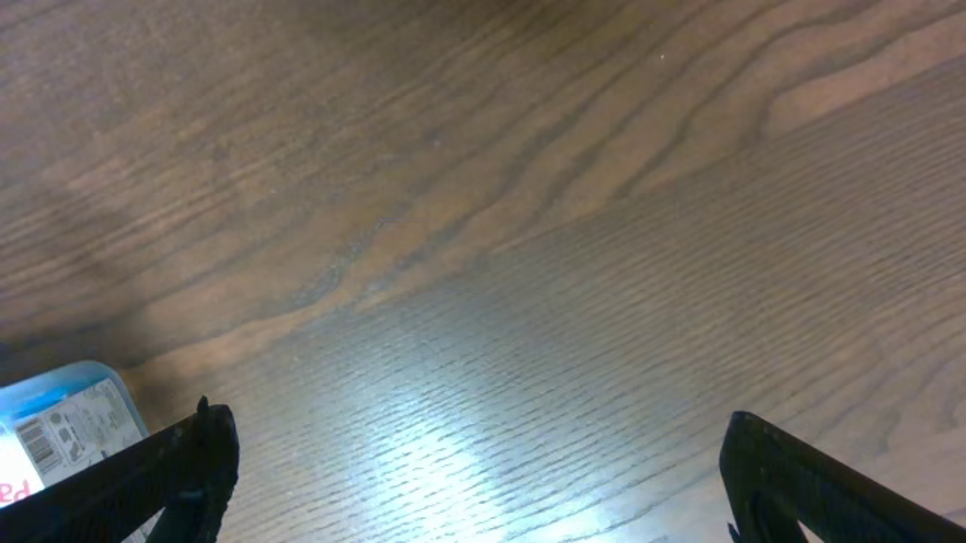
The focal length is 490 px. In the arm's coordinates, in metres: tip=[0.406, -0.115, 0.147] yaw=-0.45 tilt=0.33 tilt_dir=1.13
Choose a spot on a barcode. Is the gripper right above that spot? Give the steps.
Barcode: pixel (46, 457)
Where the gripper would land: (481, 307)
Error right in the picture ≈ -0.186 m
Error up in the picture ≈ -0.056 m
Picture right, in the arm's axes = (cos(yaw), sin(yaw)) = (cos(-0.45), sin(-0.45)) = (0.900, -0.435)
Picture up, in the arm's axes = (-sin(yaw), cos(yaw)) = (0.435, 0.900)
Move = error right * picture right + error up * picture up = -0.186 * (0.900, -0.435) + (-0.056) * (0.435, 0.900) = (-0.192, 0.031) m
Goal = tip + move = (0.406, -0.115) + (-0.192, 0.031) = (0.214, -0.084) m
Distance to move = sqrt((-0.192)^2 + 0.031^2) = 0.194 m
Lined up (within 0.02 m)? 0.194 >= 0.02, so no
